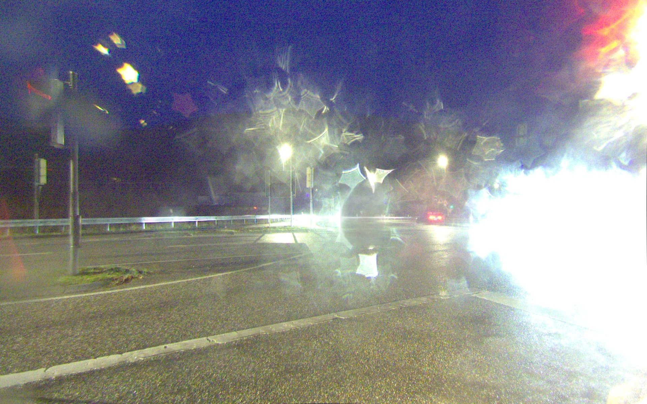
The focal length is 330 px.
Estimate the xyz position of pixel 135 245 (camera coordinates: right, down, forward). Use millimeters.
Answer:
(-6009, 1261, 10456)

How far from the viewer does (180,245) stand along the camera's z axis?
411 inches

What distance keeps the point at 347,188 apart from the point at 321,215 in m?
32.8

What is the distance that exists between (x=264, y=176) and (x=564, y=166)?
1635 centimetres

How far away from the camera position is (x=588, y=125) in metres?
16.8

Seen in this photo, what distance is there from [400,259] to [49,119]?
313 inches

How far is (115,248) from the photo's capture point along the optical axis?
9712 mm

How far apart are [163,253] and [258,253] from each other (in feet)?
8.56

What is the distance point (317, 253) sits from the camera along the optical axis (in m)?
9.20

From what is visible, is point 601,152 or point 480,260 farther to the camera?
point 601,152

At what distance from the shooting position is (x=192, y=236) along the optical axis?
1311cm

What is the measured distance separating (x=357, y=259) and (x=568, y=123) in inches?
609

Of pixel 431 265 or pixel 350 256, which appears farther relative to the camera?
pixel 350 256

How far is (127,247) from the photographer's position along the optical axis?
33.2 ft

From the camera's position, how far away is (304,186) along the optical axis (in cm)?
1901

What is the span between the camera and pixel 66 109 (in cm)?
611

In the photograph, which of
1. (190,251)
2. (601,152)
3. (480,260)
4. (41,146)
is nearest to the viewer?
(41,146)

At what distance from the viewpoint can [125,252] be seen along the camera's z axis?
8.98m

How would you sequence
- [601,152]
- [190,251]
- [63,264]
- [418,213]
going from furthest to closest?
[418,213]
[601,152]
[190,251]
[63,264]

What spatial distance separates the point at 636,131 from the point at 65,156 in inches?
855

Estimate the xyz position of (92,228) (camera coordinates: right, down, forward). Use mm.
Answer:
(-12254, 1186, 17393)

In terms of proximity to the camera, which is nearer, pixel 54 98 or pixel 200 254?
pixel 54 98

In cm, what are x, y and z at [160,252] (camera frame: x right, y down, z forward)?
(-460, 129, 925)
